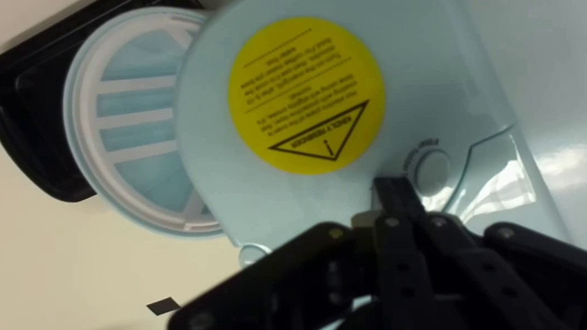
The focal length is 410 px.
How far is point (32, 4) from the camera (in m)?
0.387
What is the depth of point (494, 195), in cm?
17.0
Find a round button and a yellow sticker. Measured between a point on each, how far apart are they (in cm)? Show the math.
Round button: pixel (432, 171), depth ≈ 16.9 cm
Yellow sticker: pixel (307, 96), depth ≈ 16.6 cm
Difference across the image ≈ 6.0 cm
Depth difference = 16.9 - 16.6 = 0.3 cm
Distance = √(difference across the image² + depth difference²) = √(6.0² + 0.3²) = 6.0 cm
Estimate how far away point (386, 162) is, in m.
0.171
